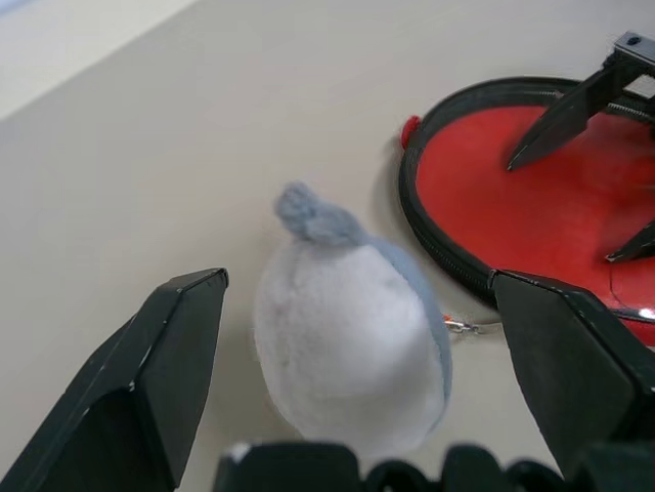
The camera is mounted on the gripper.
how far away is the small grey-and-white plush charm at pixel [348, 327] from the camera in this shot
[millimeters]
Answer: 106 millimeters
I'd like the distance from the camera to the surface at [407, 416]. [millimeters]
Answer: 116 millimeters
How far into the scene is the surface at [124, 358], counting from the camera (millimeters)?
Answer: 62 millimeters
The surface at [203, 282] or the surface at [325, 379], farther from camera?
Answer: The surface at [325, 379]
660 millimeters — is the surface at [520, 94] closer than that to the camera?
Answer: Yep
Quick one: depth of the surface at [317, 267] (millimeters)?
Answer: 116 millimeters
